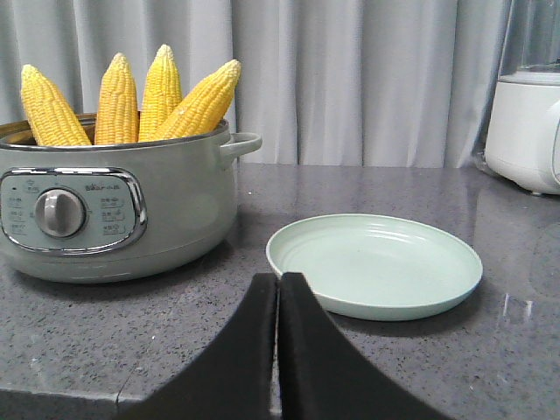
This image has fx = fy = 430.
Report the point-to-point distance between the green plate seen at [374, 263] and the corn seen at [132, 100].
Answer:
34.1 cm
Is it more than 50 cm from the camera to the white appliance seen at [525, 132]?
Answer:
yes
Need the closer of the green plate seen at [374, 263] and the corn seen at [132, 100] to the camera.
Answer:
the green plate
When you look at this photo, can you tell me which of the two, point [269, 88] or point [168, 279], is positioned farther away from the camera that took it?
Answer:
point [269, 88]
